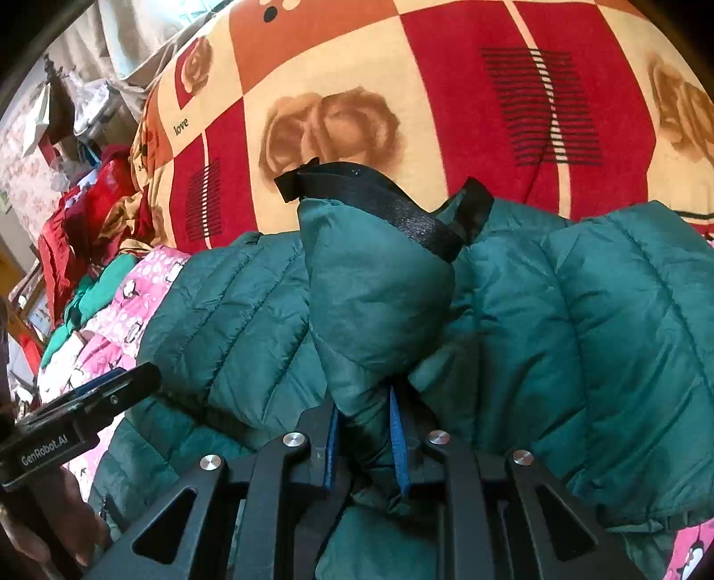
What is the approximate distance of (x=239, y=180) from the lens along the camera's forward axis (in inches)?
14.06

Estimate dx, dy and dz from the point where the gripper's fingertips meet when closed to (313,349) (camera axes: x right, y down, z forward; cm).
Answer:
(-2.6, -1.9, 2.0)

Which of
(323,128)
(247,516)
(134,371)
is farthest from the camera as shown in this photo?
(323,128)

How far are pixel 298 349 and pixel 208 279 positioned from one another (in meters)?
0.160

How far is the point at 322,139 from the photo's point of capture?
27.6 centimetres

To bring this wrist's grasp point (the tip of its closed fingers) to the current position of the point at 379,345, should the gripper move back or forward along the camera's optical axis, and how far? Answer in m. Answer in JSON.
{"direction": "back", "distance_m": 0.046}

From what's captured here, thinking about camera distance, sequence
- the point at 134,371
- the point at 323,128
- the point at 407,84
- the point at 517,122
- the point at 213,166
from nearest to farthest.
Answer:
the point at 134,371 → the point at 517,122 → the point at 407,84 → the point at 323,128 → the point at 213,166

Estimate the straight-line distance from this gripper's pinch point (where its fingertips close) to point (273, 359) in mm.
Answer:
56

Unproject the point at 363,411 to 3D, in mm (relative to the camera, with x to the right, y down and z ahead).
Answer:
(1, 33, 92)

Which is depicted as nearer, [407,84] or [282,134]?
[407,84]

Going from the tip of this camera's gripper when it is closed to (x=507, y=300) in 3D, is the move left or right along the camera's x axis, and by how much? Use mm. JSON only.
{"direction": "right", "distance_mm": 69}

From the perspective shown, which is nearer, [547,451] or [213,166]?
[547,451]

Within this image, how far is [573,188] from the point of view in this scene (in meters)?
0.184

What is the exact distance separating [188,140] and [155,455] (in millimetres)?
552

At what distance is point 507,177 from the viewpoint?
0.693 feet

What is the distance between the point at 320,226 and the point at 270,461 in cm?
7.1

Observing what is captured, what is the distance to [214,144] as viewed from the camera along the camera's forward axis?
0.366m

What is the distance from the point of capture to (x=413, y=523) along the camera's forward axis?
9.8 centimetres

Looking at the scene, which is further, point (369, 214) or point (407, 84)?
point (407, 84)

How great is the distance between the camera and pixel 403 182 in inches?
10.26

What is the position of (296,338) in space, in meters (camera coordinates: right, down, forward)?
(-0.036, 0.013, 0.157)

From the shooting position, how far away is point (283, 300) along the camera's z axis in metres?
0.184

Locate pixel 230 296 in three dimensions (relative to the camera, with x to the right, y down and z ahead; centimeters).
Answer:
(-10.7, -1.7, 21.1)

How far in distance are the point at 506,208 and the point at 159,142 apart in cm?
70.1

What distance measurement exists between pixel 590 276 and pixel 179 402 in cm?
29.4

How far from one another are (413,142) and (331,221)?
0.228m

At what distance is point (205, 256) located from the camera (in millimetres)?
278
